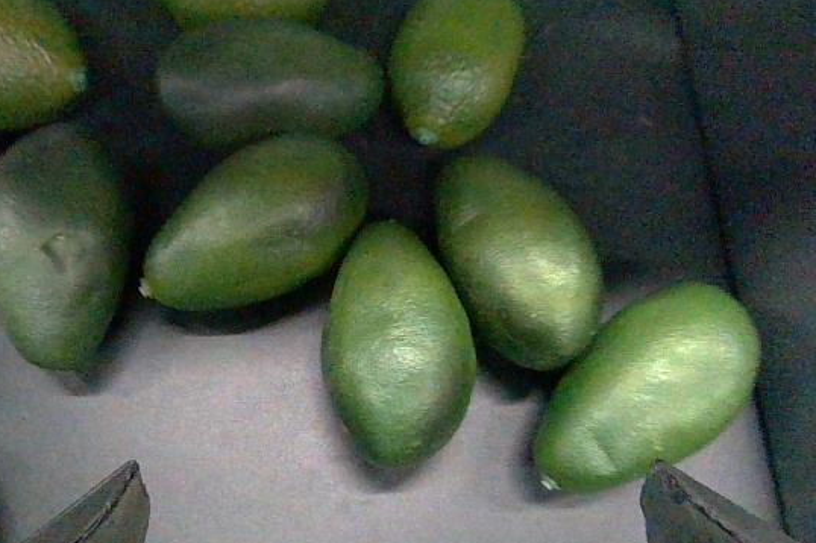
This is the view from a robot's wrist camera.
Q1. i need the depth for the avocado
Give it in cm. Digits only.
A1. 20

